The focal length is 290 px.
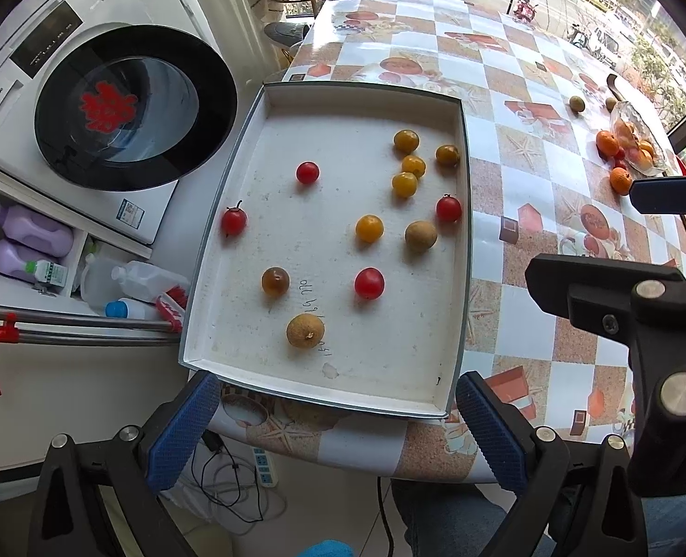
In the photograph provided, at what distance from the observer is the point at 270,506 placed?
2.153 feet

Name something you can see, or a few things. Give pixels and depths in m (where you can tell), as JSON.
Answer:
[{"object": "washing machine", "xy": [101, 102]}, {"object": "white tray", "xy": [372, 382], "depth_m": 0.211}, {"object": "red-handled mop pole", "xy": [56, 316]}]

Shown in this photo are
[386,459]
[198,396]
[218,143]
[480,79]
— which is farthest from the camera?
[218,143]

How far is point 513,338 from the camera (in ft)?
0.702

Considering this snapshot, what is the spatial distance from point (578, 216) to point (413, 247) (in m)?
0.207

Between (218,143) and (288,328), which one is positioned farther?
(218,143)

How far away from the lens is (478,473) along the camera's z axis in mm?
186

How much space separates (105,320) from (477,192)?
1.782 feet

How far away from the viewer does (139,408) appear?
0.505 metres

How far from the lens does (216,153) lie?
3.048 feet

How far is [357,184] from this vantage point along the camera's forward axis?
247mm

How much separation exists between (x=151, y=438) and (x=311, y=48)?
447 mm

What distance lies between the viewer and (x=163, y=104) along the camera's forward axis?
594mm

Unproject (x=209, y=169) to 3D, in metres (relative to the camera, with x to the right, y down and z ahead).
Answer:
(-0.483, -0.403, 0.916)

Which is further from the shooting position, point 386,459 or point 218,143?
point 218,143

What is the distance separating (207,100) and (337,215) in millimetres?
479

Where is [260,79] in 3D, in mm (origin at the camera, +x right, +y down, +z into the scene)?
(-351, -870, 992)

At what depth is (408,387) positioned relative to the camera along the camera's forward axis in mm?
209
